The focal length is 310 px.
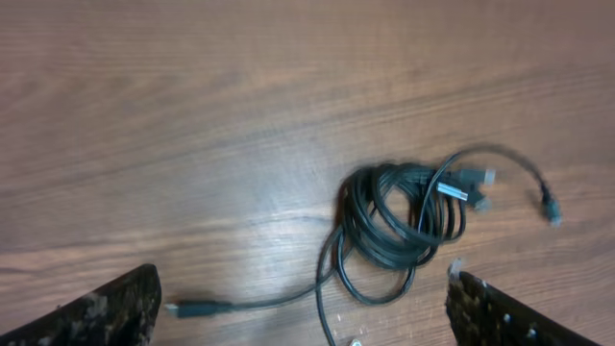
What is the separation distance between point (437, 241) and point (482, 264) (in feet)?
0.25

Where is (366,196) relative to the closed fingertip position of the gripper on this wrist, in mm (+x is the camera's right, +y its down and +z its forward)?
(45, -16, 141)

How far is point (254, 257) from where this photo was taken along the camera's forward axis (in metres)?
0.23

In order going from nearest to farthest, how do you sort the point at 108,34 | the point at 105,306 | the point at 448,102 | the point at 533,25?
the point at 105,306
the point at 108,34
the point at 448,102
the point at 533,25

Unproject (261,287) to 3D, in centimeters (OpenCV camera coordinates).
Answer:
(-3.3, 8.2, 22.3)

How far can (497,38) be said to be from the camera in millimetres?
354

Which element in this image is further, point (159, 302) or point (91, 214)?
point (91, 214)

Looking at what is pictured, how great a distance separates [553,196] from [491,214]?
83mm

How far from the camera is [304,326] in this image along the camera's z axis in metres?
0.22

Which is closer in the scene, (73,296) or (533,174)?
(73,296)

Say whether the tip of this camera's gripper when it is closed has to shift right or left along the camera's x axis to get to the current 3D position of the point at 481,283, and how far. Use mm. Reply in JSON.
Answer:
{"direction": "right", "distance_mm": 47}

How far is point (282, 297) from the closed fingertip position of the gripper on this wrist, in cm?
14.2

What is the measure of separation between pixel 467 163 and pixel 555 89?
169 millimetres

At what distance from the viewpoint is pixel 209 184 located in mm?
234

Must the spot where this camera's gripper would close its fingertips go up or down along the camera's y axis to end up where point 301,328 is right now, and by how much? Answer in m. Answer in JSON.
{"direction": "down", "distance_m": 0.077}

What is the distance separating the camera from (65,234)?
8.01 inches

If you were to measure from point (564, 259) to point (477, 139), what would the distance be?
0.14 meters

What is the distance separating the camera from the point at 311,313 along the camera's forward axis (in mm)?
227

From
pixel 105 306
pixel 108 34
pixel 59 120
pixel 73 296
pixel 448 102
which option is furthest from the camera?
pixel 448 102

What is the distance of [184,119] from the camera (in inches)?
9.56

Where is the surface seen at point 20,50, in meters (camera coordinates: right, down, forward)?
(-0.211, -0.091, 0.228)

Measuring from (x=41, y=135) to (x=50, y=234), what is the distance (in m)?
0.07

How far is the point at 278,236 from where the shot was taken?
0.24m

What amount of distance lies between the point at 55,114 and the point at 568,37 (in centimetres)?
54.7

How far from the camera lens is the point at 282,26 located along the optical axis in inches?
11.33

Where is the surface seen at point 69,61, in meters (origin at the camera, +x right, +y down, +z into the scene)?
(-0.181, -0.085, 0.234)
